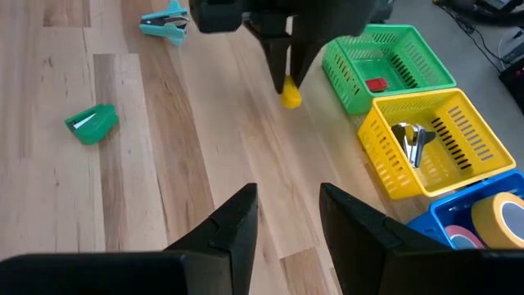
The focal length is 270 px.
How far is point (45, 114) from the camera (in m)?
0.23
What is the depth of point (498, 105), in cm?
209.5
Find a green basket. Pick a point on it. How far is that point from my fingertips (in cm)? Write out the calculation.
Where the fingertips would meet: at (292, 192), depth ≈ 10.9 cm
Green basket: at (385, 64), depth ≈ 41.0 cm
Forward = object depth - fingertip depth = 41.0 - 10.9 = 30.1 cm
Right of the fingertips ≈ 17.3 cm
Down from the fingertips ≈ -14.8 cm
Straight-line distance = sqrt(forward^2 + right^2 + down^2) = sqrt(30.1^2 + 17.3^2 + (-14.8)^2) = 37.7 cm
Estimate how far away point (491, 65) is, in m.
2.38
